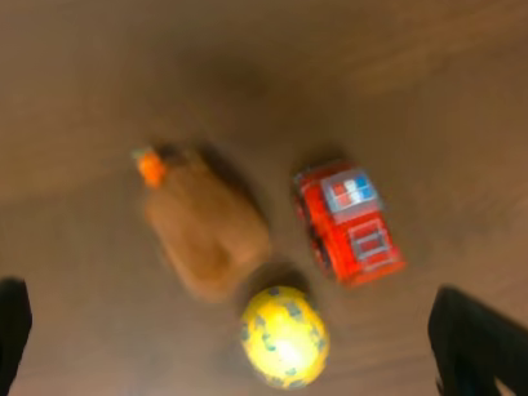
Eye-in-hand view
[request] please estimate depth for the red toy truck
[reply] Looks like 13.1 inches.
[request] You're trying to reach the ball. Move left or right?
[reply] Right!
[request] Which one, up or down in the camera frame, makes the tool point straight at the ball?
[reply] Down, toward the ball.
